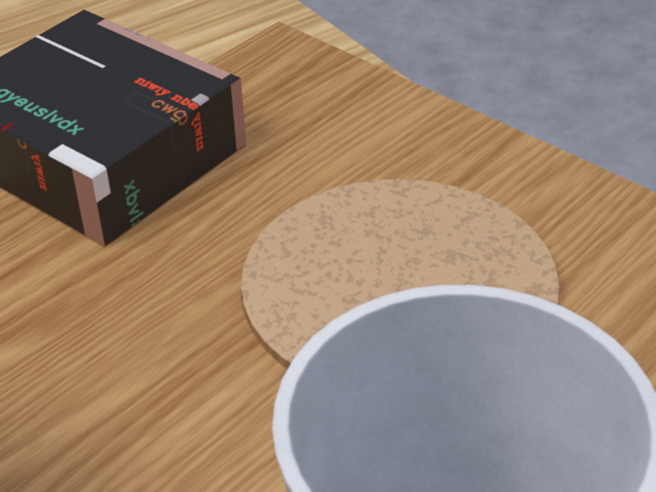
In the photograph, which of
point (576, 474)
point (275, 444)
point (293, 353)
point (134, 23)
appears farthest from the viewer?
point (134, 23)

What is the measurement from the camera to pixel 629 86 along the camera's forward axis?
188.9 centimetres

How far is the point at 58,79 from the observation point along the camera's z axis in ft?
1.462

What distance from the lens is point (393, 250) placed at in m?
0.411

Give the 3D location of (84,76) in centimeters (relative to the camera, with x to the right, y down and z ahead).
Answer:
(-8.8, -6.1, 44.6)

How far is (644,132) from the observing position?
179.9cm

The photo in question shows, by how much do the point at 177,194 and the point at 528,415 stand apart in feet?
0.635

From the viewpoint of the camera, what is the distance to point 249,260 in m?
0.409

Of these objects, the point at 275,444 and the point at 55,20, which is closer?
the point at 275,444

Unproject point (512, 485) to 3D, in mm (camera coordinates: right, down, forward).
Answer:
(45, 58, 301)

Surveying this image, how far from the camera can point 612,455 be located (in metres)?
0.266

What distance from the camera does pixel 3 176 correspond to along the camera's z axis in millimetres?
441

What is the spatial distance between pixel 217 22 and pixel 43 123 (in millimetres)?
134

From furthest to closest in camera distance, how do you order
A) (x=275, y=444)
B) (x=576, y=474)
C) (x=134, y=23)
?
(x=134, y=23), (x=576, y=474), (x=275, y=444)

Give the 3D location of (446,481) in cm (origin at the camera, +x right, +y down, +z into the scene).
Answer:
(2.9, 5.8, 30.6)

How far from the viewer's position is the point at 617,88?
1.887 metres

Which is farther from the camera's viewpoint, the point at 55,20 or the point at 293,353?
the point at 55,20

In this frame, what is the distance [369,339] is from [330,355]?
1.1 centimetres

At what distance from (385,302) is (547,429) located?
4.9 cm

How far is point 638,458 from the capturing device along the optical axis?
251 millimetres

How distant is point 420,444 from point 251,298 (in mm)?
112

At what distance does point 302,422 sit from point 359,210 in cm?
17.3

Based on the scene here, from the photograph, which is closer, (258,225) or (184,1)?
(258,225)
